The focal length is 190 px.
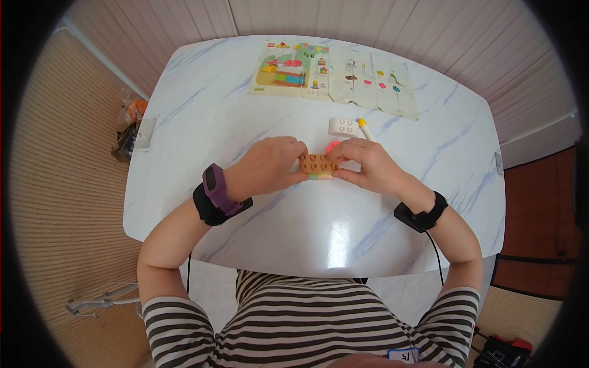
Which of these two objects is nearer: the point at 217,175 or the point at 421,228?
the point at 217,175

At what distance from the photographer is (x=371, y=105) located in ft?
1.24

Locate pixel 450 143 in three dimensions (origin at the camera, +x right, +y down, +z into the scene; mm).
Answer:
(410, -112, 376)

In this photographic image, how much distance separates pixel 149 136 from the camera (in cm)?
36.0

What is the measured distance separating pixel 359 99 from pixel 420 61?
34.3 cm

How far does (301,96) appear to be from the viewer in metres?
0.38

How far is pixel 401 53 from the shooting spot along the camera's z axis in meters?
0.42

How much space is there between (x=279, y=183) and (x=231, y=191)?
0.06 metres

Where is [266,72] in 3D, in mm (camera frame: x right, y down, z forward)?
(-73, -265, 385)

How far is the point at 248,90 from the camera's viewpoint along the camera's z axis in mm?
378

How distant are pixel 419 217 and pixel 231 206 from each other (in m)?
0.27

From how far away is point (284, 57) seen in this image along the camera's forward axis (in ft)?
1.29

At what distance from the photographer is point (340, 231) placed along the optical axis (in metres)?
0.34

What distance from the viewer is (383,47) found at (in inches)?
16.36

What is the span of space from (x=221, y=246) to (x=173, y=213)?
0.15 meters

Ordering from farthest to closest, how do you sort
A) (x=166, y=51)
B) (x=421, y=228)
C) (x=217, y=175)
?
(x=166, y=51) > (x=421, y=228) > (x=217, y=175)

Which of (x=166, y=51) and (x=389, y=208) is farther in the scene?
(x=166, y=51)

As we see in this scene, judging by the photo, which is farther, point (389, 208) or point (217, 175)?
point (389, 208)

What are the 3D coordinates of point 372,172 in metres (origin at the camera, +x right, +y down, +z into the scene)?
(0.102, -0.017, 0.243)

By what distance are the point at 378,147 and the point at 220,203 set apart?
218mm

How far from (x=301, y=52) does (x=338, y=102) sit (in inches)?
7.00

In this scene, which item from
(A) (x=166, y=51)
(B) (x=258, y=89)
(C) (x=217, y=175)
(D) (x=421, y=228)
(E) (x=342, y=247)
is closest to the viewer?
(C) (x=217, y=175)

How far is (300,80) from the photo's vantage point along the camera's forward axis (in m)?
0.38
